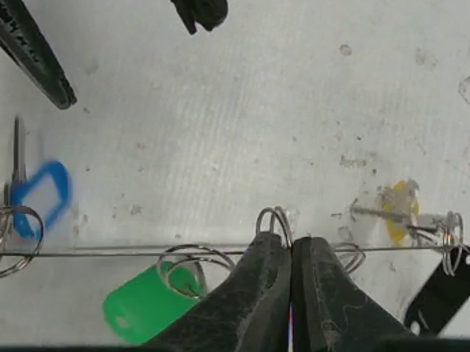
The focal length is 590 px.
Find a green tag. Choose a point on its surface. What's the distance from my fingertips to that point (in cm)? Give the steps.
Where the fingertips would meet: pixel (289, 251), depth ≈ 14.9 cm
Green tag: pixel (144, 305), depth ≈ 26.4 cm
Forward = object depth - fingertip depth = 26.4 - 14.9 = 11.5 cm
Right of the fingertips ≈ -6.8 cm
Down from the fingertips ≈ 3.8 cm
Distance = √(forward² + right² + down²) = √(11.5² + (-6.8)² + 3.8²) = 13.9 cm
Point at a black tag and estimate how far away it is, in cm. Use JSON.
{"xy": [443, 294], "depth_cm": 31.4}
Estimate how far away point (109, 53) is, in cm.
28.0
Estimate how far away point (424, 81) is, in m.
0.334
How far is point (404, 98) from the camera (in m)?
0.329
